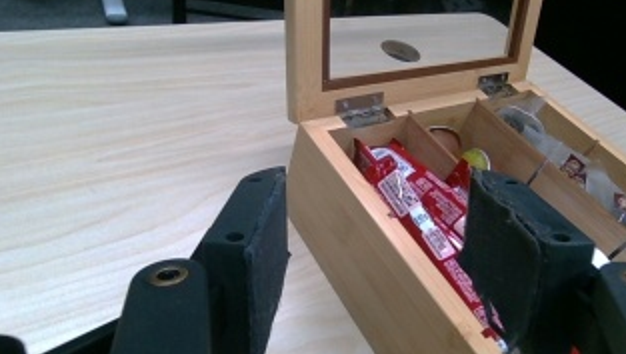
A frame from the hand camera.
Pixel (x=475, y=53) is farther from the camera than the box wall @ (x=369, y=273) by 0.102 m.
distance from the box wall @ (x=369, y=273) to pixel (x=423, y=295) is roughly 0.040 m
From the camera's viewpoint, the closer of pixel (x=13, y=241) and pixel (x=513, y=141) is pixel (x=13, y=241).
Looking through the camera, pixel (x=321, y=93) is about 0.260 m away.
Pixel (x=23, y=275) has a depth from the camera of 0.238 m.
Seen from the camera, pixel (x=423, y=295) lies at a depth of 0.193 m.
